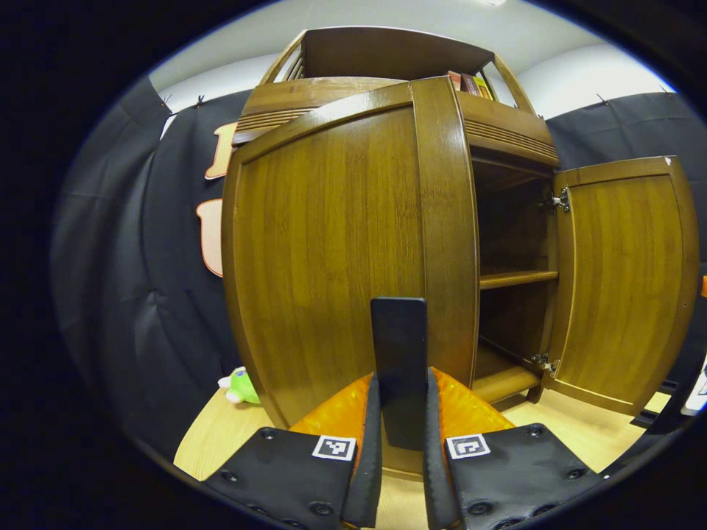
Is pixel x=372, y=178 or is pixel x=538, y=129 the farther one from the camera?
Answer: Pixel x=538, y=129
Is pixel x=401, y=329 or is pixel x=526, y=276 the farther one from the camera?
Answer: Pixel x=526, y=276
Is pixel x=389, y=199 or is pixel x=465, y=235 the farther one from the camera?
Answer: Pixel x=389, y=199
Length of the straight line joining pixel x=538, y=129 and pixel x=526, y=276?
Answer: Roughly 34.0 centimetres
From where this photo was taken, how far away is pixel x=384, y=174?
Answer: Roughly 15.9 centimetres
